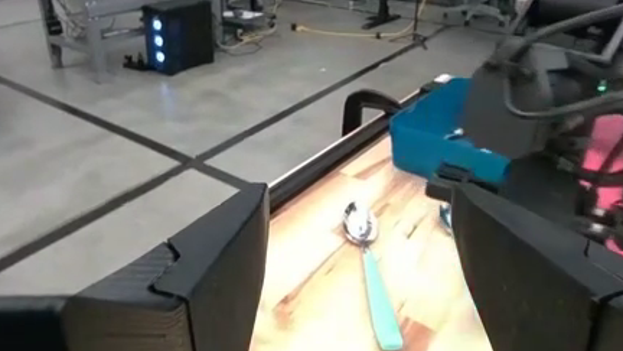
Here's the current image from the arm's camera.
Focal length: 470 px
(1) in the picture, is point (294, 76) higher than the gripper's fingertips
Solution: yes
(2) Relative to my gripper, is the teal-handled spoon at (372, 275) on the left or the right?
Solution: right
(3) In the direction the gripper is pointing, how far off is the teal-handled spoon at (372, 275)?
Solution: 27.3 cm
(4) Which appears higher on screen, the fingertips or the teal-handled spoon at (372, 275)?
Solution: the fingertips
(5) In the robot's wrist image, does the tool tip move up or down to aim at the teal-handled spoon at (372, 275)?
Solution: down
